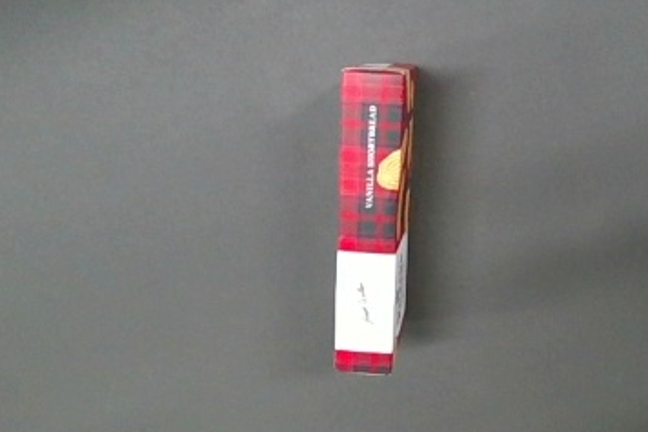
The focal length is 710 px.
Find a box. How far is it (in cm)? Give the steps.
Position in the image: (377, 90)
Endpoints: (366, 373), (380, 65)
Apparent span = √((380 - 366)² + (373 - 65)²) = 308 px
Real span ≈ 21.6 cm
Depth = focal length · real span / apparent span = 710 · 21.6 / 308 = 49.8 cm
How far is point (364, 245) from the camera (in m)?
0.482
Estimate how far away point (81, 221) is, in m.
0.595
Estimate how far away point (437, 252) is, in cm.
57.8
